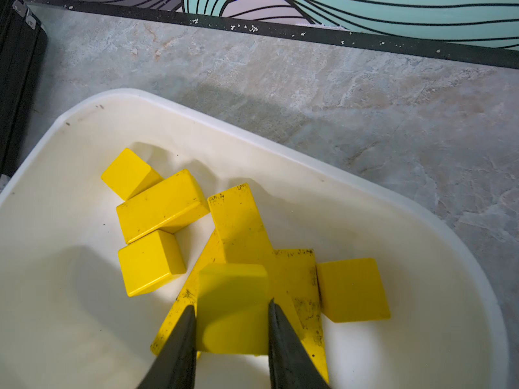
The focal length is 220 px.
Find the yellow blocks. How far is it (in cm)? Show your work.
Position in the image: (162, 206)
Edge pixels: (122, 230), (200, 189)
Apparent size = sqrt((200 - 122)**2 + (230 - 189)**2) = 88 px
Physical size ~ 6.0 cm
Distance from the camera = focal length * physical size / apparent size = 220 * 6.0 / 88 = 15.0 cm
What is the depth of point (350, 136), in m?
0.18
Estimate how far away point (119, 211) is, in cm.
15.6
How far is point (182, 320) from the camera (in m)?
0.08
